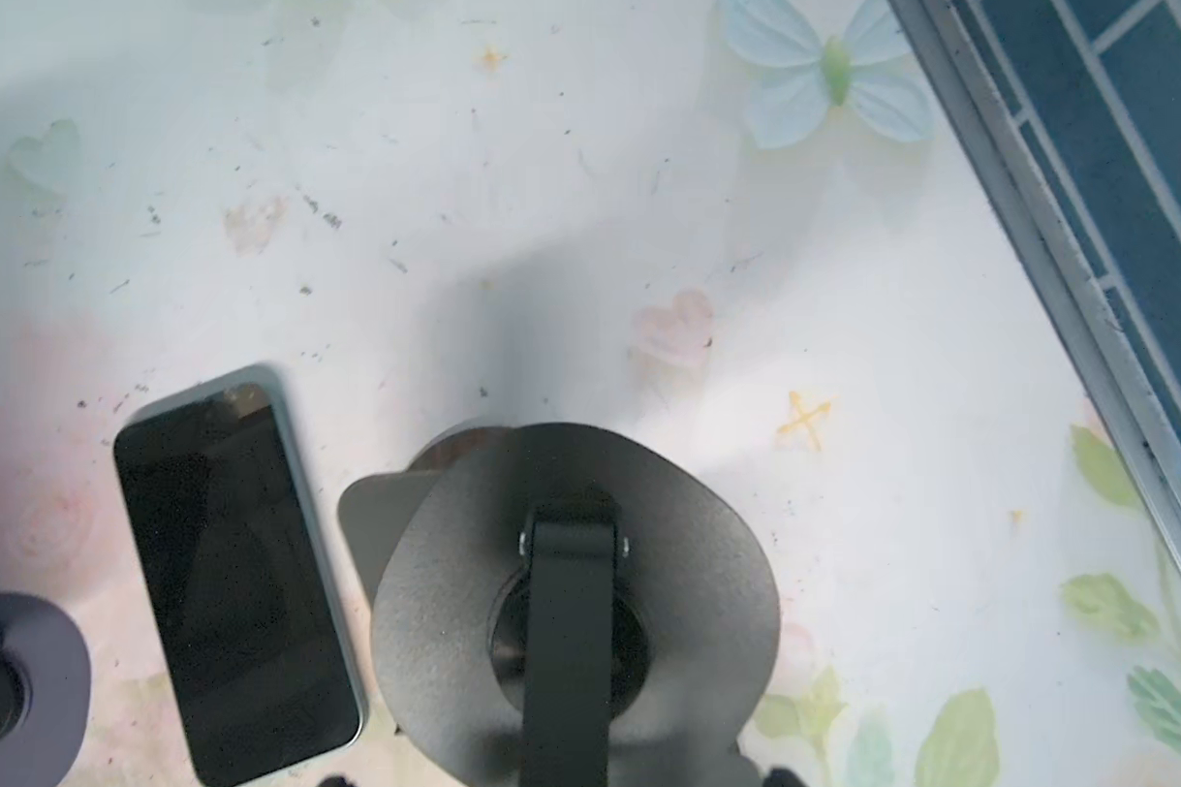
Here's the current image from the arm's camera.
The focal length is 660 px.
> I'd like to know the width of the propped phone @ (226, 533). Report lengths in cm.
7.3 centimetres
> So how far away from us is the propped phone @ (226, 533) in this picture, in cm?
27.4 centimetres
